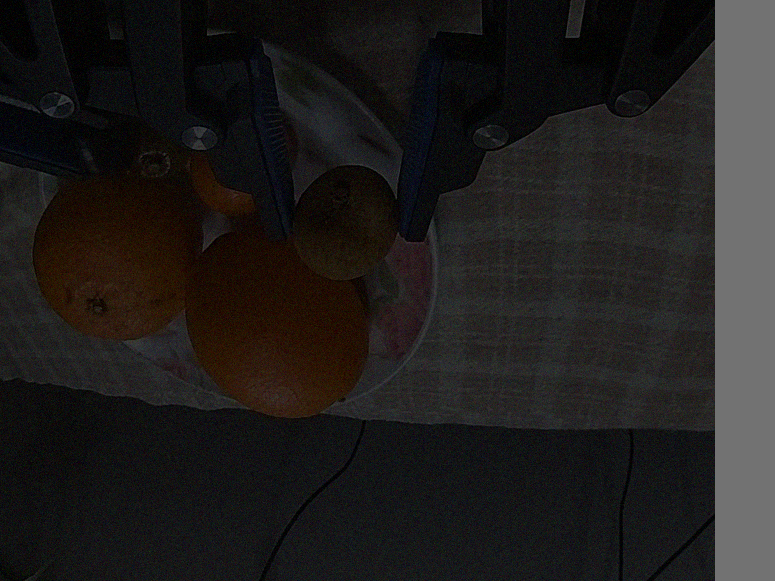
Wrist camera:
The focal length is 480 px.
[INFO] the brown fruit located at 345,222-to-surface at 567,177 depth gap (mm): 42
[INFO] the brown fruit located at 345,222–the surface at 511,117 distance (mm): 50
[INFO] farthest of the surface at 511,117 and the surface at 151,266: surface at 151,266
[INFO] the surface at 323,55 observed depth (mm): 153
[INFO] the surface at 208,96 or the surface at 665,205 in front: surface at 208,96
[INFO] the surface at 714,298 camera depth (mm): 164
